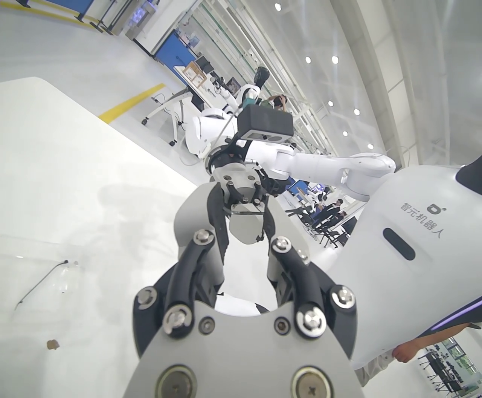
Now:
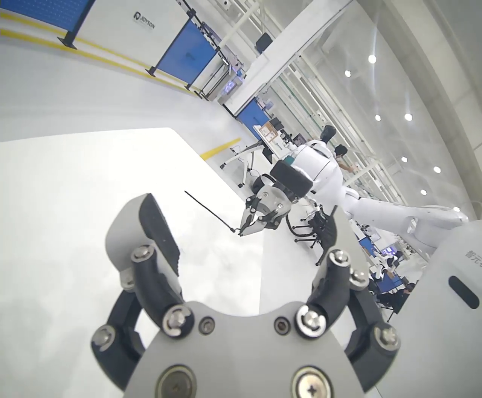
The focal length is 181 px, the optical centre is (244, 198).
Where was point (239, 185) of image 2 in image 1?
[171, 143]
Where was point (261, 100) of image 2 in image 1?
[183, 34]
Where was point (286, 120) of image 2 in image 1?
[216, 60]
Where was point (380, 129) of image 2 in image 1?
[309, 72]
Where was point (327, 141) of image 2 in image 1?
[261, 86]
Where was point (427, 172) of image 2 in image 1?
[349, 114]
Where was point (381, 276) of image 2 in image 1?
[314, 209]
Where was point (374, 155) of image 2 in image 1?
[305, 100]
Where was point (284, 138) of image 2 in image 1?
[214, 82]
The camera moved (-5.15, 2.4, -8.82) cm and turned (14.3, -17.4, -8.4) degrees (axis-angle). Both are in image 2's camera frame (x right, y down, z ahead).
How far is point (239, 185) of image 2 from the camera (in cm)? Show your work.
In image 1: (171, 143)
Lens distortion: small
Without the rotation = (171, 143) rotated by (-14.3, 17.4, 8.4) degrees = (236, 187)
Parallax in x = 236 - 239 = -3 px, too small to triangulate
Estimated depth ~ 261.1 cm
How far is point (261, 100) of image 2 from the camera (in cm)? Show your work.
In image 1: (183, 34)
Lens distortion: too large to triangulate
Estimated depth ~ 541.6 cm
